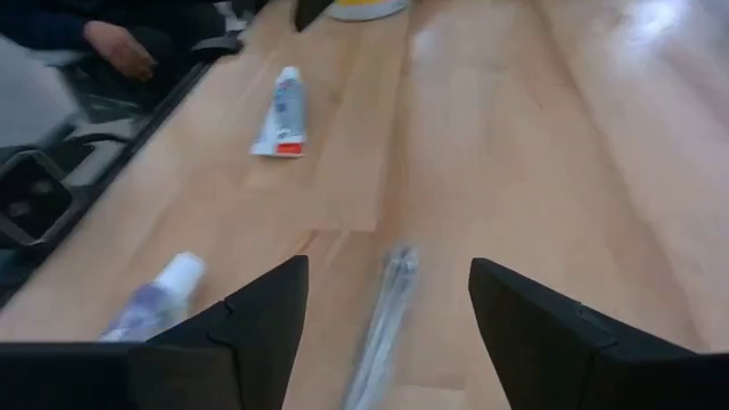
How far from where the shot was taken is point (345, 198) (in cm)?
22.6

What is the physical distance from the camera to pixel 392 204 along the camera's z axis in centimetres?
21.9

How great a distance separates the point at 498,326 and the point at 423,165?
16.1 centimetres

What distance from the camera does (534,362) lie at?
7.4 centimetres

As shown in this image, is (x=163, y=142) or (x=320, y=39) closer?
(x=163, y=142)

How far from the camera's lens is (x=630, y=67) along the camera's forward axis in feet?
0.952

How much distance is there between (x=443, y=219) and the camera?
20.6cm

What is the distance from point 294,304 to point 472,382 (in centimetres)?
9.5

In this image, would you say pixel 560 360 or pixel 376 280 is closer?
pixel 560 360

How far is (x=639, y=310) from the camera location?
159 mm

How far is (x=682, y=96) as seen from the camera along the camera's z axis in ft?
0.845

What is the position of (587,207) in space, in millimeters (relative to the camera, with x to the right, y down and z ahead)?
(123, 0, 200)

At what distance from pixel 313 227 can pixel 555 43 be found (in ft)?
0.926

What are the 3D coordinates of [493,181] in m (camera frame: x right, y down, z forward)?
(0.080, -0.015, 0.222)

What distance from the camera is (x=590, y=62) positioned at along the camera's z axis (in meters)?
0.303

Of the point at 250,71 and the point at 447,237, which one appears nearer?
the point at 447,237

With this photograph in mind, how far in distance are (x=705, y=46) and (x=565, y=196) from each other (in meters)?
0.225
